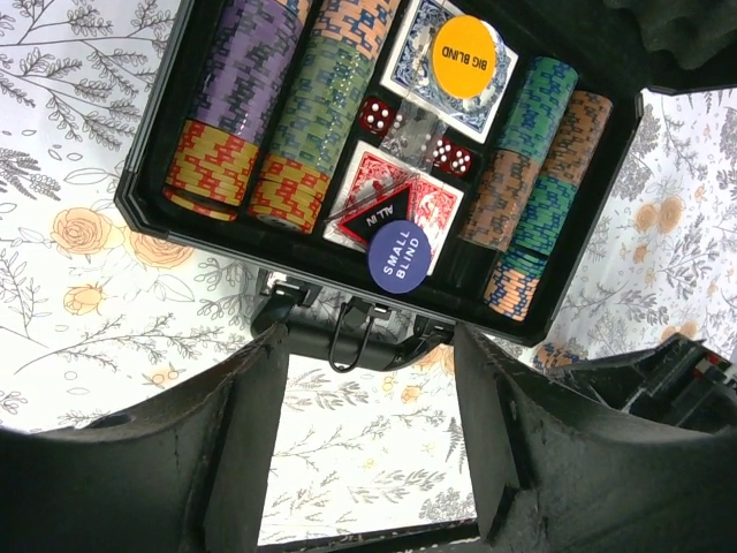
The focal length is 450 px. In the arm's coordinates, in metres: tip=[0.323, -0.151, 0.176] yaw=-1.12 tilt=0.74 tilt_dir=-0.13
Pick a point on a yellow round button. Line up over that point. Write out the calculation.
Yellow round button: at (464, 52)
Spot straight below the gripper: (276, 263)
Error right in the picture ~ 0.127 m
Error up in the picture ~ 0.120 m
Picture right, in the arm's axes = (cos(yaw), sin(yaw)) = (cos(-1.12), sin(-1.12)) = (0.436, -0.900)
Picture up, in the arm's axes = (-sin(yaw), cos(yaw)) = (0.900, 0.436)
Move = error right * picture right + error up * picture up = 0.127 * (0.436, -0.900) + 0.120 * (0.900, 0.436) = (0.163, -0.062) m
Target = tip + move = (0.323, -0.151) + (0.163, -0.062) = (0.486, -0.213) m
Distance to move = sqrt(0.163**2 + (-0.062)**2) = 0.174 m
Lined up to begin with (within 0.02 m)? 0.174 >= 0.02, so no
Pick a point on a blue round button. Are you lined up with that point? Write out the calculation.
Blue round button: at (400, 254)
Spot straight below the gripper: (276, 263)
Error right in the picture ~ 0.083 m
Error up in the picture ~ -0.005 m
Picture right, in the arm's axes = (cos(yaw), sin(yaw)) = (cos(-1.12), sin(-1.12)) = (0.436, -0.900)
Picture up, in the arm's axes = (-sin(yaw), cos(yaw)) = (0.900, 0.436)
Move = error right * picture right + error up * picture up = 0.083 * (0.436, -0.900) + (-0.005) * (0.900, 0.436) = (0.032, -0.077) m
Target = tip + move = (0.323, -0.151) + (0.032, -0.077) = (0.355, -0.228) m
Distance to move = sqrt(0.032**2 + (-0.077)**2) = 0.083 m
Lined up (within 0.02 m)? 0.083 >= 0.02, so no
